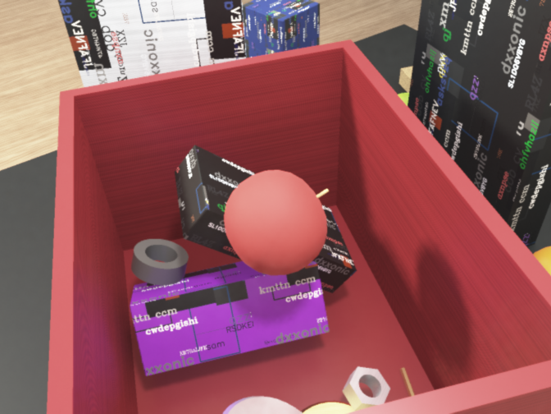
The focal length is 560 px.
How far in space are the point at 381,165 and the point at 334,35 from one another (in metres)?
2.38

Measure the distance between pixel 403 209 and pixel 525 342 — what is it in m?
0.17

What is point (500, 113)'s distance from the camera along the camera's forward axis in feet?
1.88

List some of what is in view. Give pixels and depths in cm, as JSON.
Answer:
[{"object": "box", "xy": [224, 314], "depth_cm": 51.2}, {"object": "nut", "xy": [372, 382], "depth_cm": 49.3}]

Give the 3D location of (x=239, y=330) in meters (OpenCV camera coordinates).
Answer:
(-0.034, 0.114, 0.516)

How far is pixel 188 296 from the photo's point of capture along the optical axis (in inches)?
19.83

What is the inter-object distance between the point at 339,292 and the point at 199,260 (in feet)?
0.55

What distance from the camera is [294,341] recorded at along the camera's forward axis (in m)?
0.58

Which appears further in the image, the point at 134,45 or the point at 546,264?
the point at 134,45

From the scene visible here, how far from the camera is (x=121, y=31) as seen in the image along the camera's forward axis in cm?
61.8

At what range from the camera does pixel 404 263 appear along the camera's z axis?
1.766 ft

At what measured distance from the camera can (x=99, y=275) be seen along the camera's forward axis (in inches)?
18.38

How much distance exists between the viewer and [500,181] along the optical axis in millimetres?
602

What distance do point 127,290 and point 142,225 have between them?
79 millimetres

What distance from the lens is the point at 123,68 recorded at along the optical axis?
64.8 centimetres

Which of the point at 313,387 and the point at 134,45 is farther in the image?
the point at 134,45

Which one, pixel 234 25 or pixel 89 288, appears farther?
pixel 234 25

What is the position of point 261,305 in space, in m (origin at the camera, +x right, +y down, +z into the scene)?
(-0.013, 0.090, 0.518)
